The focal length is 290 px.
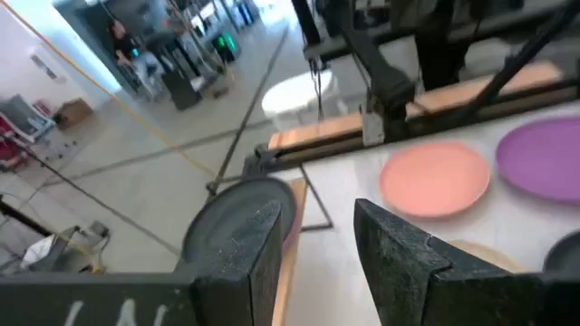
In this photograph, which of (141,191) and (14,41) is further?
(14,41)

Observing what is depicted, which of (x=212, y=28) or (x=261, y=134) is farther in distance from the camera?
(x=212, y=28)

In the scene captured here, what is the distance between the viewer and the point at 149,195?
101.41 inches

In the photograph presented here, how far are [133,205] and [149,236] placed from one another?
1.952 ft

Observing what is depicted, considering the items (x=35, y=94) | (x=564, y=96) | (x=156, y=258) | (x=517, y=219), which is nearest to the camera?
(x=517, y=219)

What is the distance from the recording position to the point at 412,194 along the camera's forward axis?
57.5 centimetres

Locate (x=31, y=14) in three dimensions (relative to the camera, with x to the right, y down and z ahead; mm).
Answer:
(-3928, -2295, 4375)

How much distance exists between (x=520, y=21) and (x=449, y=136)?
0.407m

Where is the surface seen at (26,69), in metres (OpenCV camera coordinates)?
(-4.217, -1.545, 4.606)

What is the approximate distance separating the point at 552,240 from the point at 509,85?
1.310 ft

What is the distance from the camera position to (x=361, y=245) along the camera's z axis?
0.096 meters

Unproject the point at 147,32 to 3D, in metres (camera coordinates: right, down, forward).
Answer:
(-1.771, -1.640, 3.543)

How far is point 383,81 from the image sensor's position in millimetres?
633

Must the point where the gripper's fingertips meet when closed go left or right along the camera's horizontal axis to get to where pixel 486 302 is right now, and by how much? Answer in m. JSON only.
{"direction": "right", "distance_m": 0.019}

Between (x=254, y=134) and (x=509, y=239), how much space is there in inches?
91.64

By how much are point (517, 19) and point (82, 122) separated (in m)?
6.343

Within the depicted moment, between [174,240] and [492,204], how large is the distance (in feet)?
6.378

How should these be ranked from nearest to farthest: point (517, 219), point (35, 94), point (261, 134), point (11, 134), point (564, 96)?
point (517, 219)
point (564, 96)
point (261, 134)
point (11, 134)
point (35, 94)

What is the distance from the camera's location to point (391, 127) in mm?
696

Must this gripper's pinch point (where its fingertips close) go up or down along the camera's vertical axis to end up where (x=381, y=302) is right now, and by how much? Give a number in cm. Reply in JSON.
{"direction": "down", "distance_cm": 2.0}

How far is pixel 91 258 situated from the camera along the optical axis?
2136 mm

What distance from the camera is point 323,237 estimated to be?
592mm

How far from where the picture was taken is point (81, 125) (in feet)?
16.997

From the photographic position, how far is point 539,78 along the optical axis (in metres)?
0.647

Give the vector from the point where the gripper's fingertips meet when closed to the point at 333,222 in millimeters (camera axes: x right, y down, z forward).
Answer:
(74, 97, 500)

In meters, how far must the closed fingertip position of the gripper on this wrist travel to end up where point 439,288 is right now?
0.058

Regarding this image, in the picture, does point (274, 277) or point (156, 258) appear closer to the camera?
point (274, 277)
